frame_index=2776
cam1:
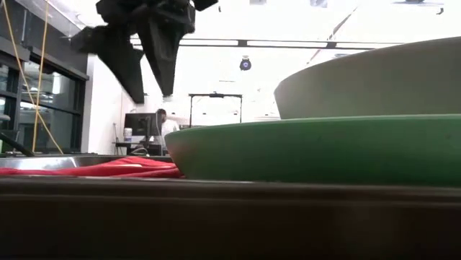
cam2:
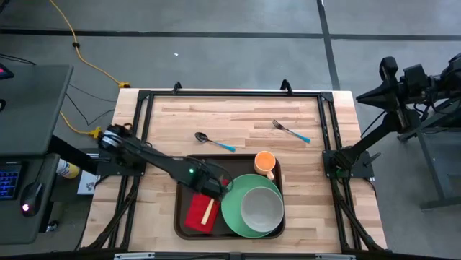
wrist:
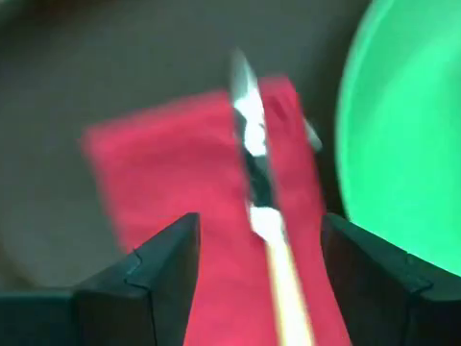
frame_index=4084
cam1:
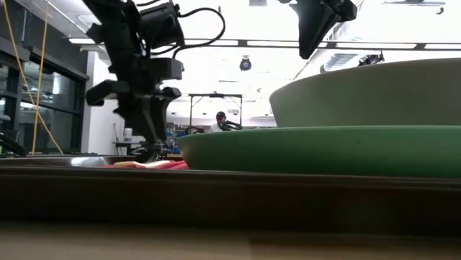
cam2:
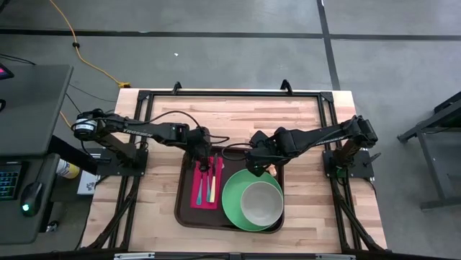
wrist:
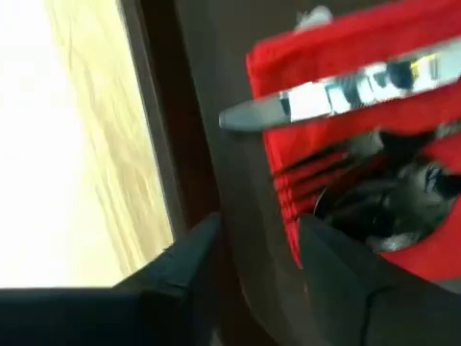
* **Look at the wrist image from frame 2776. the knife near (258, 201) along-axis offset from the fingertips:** 70 mm
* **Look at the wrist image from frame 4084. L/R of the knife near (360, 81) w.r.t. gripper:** right
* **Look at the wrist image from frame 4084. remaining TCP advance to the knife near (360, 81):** 40 mm
